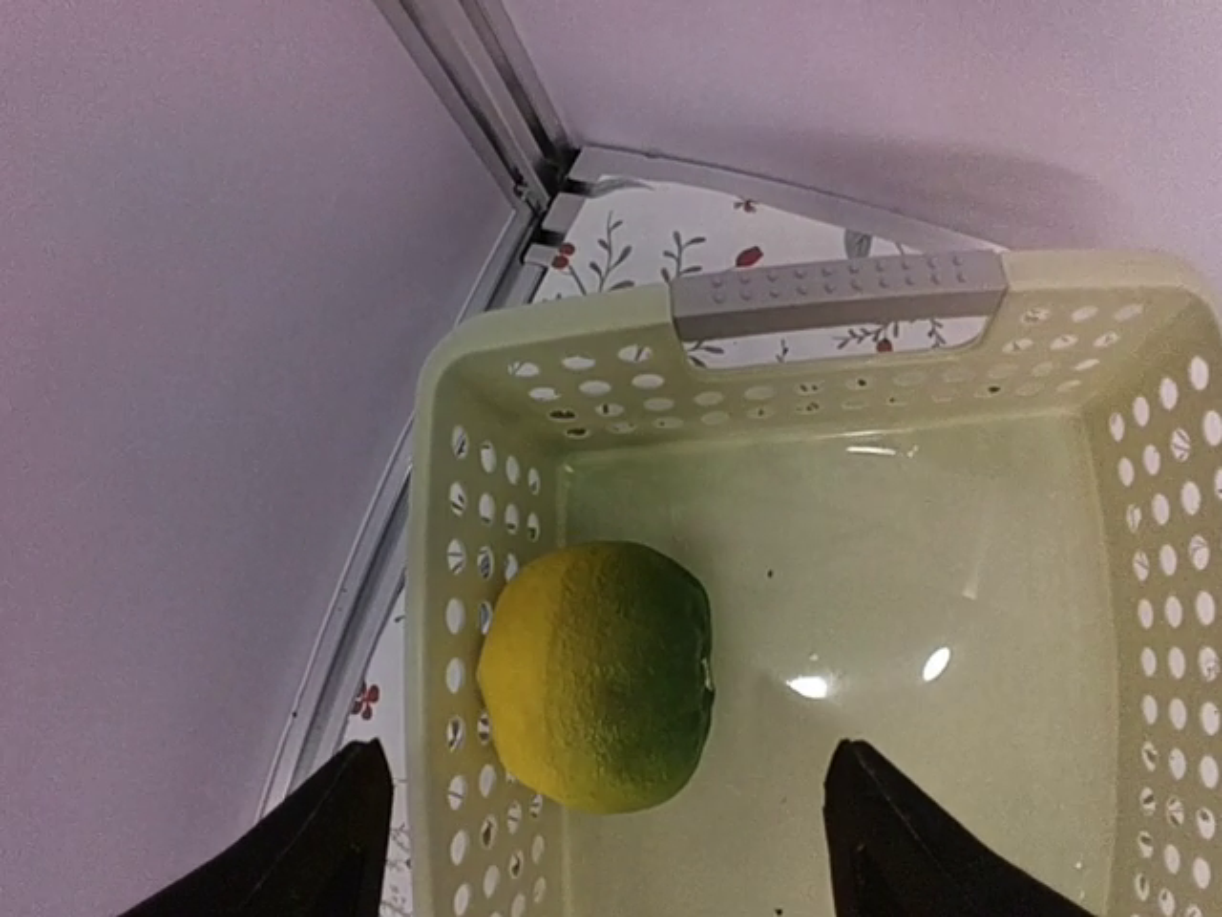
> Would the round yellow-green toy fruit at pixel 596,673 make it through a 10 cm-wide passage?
yes
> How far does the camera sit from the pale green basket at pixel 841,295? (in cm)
around 13.6 cm
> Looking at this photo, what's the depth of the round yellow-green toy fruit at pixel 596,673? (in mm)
around 141 mm
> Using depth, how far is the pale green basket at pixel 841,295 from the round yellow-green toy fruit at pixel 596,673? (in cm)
around 10.1 cm
